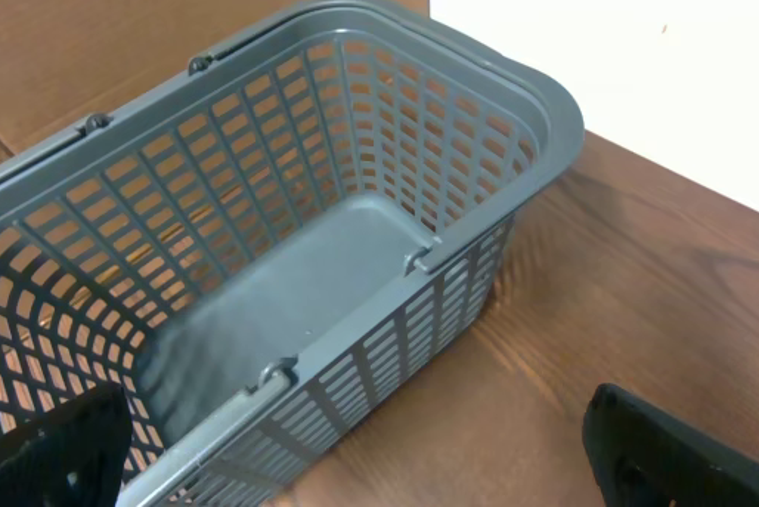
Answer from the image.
[request] How much should the end effector move right or left, up or down, and forward or back to get to the basket located at (498, 77)? A rough figure will do.
[reply] Right by 4in; up by 1in; forward by 12in
